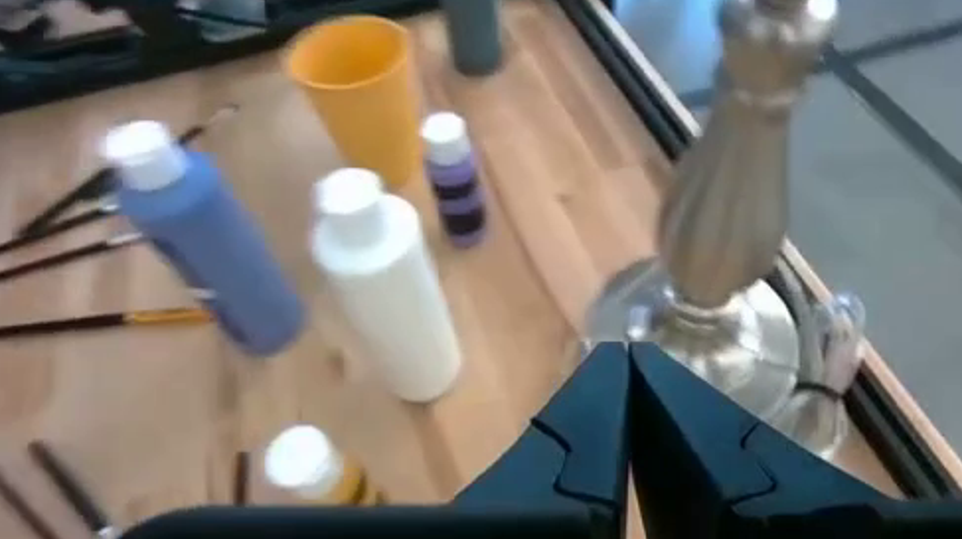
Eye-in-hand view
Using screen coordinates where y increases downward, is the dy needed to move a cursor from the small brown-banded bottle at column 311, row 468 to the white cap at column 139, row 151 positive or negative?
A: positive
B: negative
B
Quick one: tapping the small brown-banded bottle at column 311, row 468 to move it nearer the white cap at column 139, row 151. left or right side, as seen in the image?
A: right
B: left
A
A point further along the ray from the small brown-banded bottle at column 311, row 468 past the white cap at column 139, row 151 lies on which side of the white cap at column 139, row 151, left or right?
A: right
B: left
B
